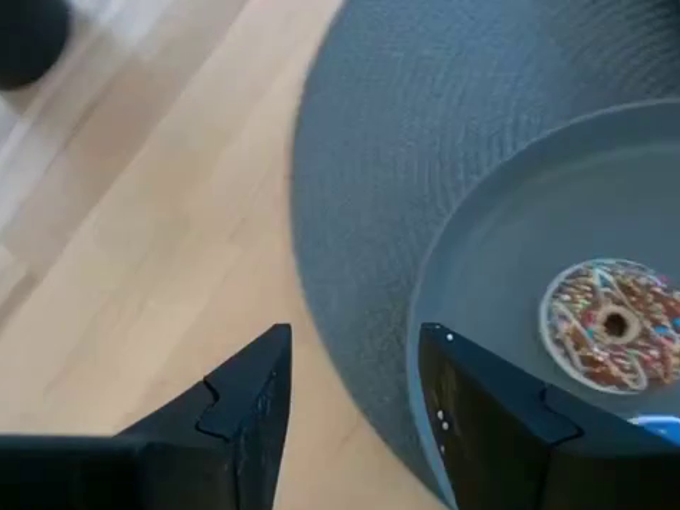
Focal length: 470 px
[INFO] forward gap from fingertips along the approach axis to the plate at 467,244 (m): 0.088
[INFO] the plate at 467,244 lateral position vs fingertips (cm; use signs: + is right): 6.0
